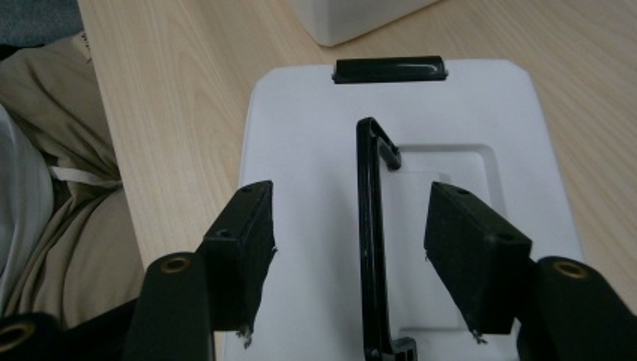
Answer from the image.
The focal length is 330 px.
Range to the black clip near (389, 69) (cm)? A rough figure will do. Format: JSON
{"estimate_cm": 21}

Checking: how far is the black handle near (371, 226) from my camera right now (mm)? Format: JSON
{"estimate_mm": 134}

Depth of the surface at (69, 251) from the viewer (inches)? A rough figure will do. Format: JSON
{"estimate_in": 12}

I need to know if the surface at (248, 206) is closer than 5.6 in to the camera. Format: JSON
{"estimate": true}

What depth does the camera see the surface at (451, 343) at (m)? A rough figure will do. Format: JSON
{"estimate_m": 0.16}

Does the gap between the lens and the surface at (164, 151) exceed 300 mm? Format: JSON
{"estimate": false}

